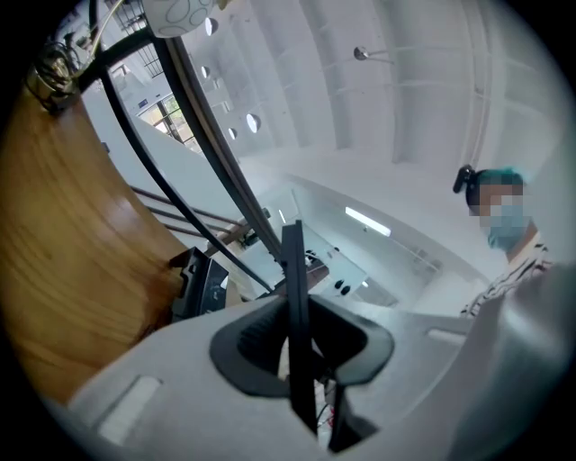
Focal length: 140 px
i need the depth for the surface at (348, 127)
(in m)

2.800 meters

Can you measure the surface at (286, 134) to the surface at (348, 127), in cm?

259.2 centimeters

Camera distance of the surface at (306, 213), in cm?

478.4 centimeters

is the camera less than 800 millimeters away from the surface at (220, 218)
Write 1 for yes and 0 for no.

0

